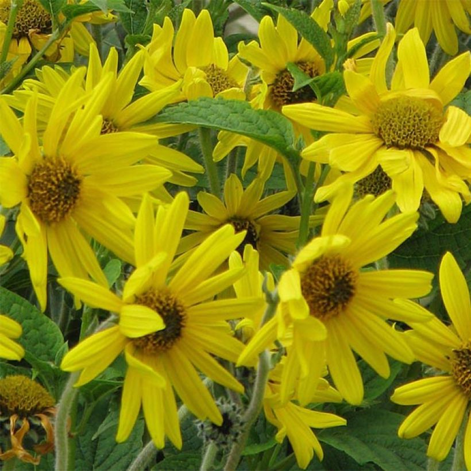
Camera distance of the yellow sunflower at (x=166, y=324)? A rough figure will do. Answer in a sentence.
Relative to the camera, the yellow sunflower at (x=166, y=324) sits at a depth of 0.42m.

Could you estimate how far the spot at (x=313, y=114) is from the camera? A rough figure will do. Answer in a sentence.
The scene depth at the spot at (x=313, y=114) is 0.48m.

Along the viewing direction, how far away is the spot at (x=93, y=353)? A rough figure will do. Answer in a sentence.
Along the camera's viewing axis, the spot at (x=93, y=353) is 0.40m out.

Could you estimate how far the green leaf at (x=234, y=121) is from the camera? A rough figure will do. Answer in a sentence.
The distance between the lens and the green leaf at (x=234, y=121) is 0.47m.

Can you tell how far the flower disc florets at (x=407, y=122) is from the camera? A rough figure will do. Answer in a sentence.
From the viewpoint of this photo, the flower disc florets at (x=407, y=122) are 0.50m away.

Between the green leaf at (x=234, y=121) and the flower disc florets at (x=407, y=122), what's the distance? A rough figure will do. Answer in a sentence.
Measured point to point, the green leaf at (x=234, y=121) and the flower disc florets at (x=407, y=122) are 0.06m apart.

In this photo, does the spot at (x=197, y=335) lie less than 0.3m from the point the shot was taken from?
no

